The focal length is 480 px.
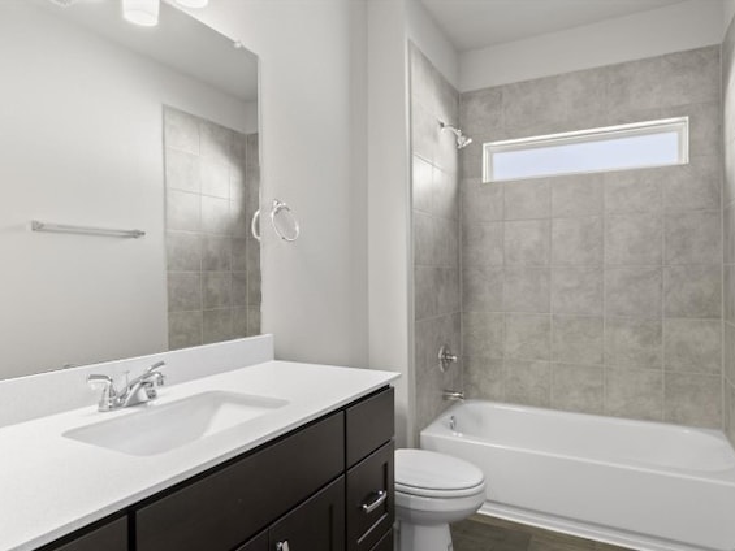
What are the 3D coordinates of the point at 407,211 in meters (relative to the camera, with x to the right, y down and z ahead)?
(0.21, -0.33, 2.44)

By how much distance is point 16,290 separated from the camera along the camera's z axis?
1.13m

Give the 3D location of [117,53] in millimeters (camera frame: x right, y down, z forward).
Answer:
(-713, -633, 1371)

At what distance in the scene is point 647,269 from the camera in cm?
278

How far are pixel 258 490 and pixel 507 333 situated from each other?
242 cm

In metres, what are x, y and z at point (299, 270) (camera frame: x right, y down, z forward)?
(-0.29, -0.02, 2.06)

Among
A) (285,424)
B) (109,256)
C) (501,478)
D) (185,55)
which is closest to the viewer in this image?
(285,424)

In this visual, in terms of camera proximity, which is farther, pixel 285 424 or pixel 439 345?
pixel 439 345

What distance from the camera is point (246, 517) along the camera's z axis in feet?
3.19

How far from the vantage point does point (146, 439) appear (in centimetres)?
120

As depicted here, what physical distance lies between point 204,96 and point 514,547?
2338 millimetres

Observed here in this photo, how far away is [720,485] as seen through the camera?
2002 millimetres

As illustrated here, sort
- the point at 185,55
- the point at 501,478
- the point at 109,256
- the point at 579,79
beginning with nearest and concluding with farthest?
1. the point at 109,256
2. the point at 185,55
3. the point at 501,478
4. the point at 579,79

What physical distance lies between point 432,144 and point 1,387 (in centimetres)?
230

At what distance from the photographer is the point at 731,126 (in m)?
2.34

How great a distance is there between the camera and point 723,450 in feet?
7.88

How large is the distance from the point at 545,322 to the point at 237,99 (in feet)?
7.39

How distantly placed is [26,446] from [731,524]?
8.29 feet

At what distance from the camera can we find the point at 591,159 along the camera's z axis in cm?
294

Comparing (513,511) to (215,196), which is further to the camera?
(513,511)

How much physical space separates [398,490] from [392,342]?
2.47ft

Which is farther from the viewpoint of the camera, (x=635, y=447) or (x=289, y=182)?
(x=635, y=447)

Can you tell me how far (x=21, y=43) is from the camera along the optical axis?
3.75 ft
